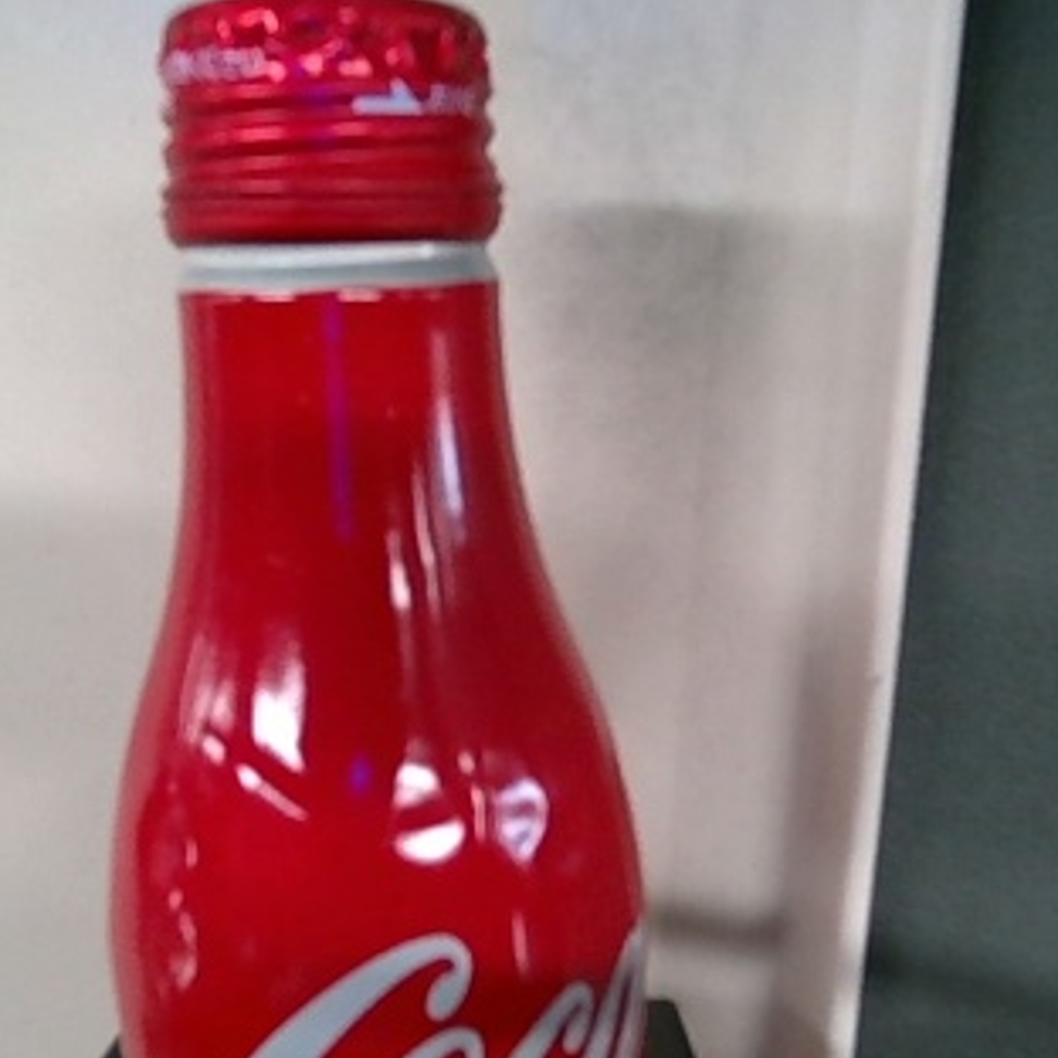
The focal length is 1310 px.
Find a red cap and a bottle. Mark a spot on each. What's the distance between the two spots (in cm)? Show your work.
Red cap: pixel (327, 106), depth: about 9.2 cm
Bottle: pixel (378, 944), depth: about 9.9 cm
Offset in the image plane: about 6.1 cm
Depth offset = 9.9 - 9.2 = 0.7 cm
Straight-line distance = sqrt(offset in the image plane^2 + depth offset^2) = sqrt(6.1^2 + 0.7^2) = 6.1 cm
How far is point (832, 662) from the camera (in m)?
0.166
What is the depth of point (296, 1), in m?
0.091
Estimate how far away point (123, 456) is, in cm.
17.6
